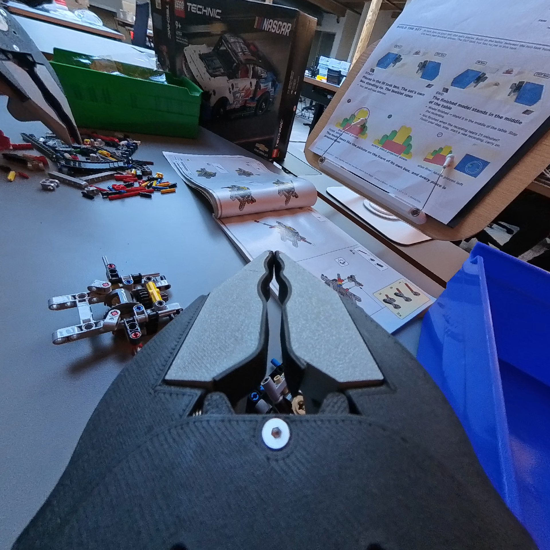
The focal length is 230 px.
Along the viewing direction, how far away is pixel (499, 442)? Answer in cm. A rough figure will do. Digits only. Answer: 9
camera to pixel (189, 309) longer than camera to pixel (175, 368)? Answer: Yes
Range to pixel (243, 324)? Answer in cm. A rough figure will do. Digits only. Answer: 8
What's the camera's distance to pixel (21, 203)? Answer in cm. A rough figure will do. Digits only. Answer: 28
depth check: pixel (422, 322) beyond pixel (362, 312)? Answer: Yes
